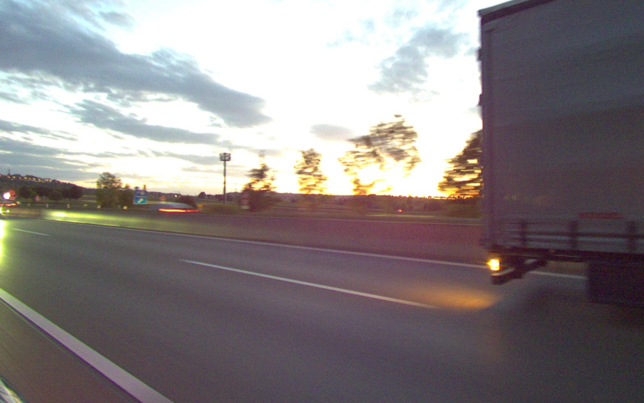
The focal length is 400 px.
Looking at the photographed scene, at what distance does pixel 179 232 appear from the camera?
18319 mm

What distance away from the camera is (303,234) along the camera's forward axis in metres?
13.2

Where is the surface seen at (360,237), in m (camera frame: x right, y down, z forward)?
(1.10, 1.01, 11.61)

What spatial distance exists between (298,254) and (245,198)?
38.0 metres

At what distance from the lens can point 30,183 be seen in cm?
5145

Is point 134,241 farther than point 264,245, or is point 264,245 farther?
point 134,241

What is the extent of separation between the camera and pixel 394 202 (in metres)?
37.5

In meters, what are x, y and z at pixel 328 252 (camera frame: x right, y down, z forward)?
(0.20, 1.39, 11.49)

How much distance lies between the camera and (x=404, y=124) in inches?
1371

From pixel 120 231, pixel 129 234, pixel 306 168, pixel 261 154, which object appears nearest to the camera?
pixel 129 234

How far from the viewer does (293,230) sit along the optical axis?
1352cm

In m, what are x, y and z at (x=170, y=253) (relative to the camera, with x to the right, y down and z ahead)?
(-4.36, 1.45, 11.76)

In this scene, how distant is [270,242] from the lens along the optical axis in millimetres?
13940

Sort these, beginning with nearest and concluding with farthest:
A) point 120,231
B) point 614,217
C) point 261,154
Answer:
1. point 614,217
2. point 120,231
3. point 261,154

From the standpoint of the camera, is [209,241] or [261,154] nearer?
[209,241]

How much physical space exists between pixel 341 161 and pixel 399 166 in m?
5.72

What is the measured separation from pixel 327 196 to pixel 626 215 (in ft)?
137

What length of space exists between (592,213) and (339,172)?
36.2 metres

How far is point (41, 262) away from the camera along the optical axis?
10.2 metres

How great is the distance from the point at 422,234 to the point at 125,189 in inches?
3215

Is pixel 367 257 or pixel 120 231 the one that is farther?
pixel 120 231

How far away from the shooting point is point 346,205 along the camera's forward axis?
133 feet

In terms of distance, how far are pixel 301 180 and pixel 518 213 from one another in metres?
41.7
